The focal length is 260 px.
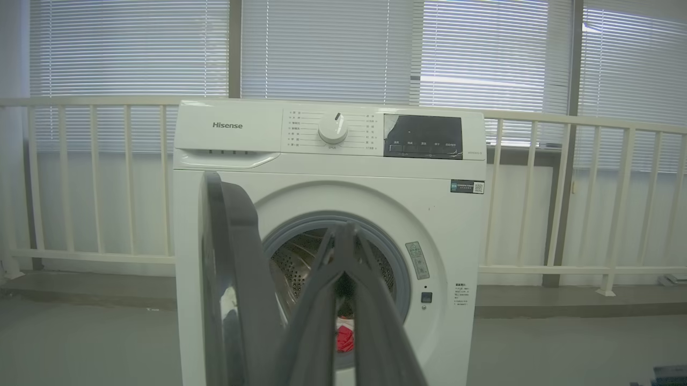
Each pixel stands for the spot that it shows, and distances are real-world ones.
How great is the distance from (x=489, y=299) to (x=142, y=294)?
170.6cm

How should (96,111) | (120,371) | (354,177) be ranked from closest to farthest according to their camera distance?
(354,177) → (120,371) → (96,111)

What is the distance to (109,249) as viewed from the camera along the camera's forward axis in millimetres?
1207

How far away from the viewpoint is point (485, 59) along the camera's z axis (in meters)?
1.27

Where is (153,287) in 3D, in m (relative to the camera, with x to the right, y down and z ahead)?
(-0.954, 0.509, 1.275)

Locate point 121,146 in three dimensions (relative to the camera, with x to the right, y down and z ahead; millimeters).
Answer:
(-981, -177, 1112)

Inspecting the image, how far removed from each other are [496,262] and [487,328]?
1.250ft

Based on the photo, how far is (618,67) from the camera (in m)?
1.24

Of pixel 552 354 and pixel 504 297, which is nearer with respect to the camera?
pixel 552 354

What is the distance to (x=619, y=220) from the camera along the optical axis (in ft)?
4.15

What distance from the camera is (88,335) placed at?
3.253ft

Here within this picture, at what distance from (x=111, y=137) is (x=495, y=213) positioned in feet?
6.18

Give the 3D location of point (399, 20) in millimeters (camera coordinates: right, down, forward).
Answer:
(273, -815, 1248)

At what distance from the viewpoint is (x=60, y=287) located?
118.4 cm

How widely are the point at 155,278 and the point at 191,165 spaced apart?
1.24m

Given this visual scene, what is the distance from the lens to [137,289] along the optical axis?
1.24 meters

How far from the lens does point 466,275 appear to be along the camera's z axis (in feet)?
1.63

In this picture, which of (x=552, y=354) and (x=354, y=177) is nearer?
(x=354, y=177)

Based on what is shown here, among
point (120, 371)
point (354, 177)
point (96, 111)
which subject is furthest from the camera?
point (96, 111)

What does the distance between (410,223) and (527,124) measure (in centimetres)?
117.7

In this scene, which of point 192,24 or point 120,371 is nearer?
point 120,371

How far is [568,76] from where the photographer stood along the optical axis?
50.40 inches

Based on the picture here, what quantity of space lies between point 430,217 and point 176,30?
1430mm
